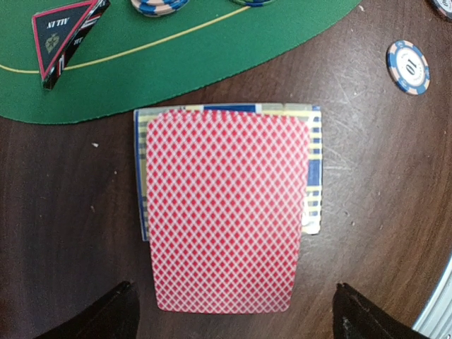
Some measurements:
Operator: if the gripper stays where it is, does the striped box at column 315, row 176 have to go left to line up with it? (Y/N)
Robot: Y.
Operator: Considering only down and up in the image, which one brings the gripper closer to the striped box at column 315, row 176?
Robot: up
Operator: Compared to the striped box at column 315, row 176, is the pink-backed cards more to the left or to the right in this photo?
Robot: left
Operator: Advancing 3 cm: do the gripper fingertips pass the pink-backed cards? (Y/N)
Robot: Y.
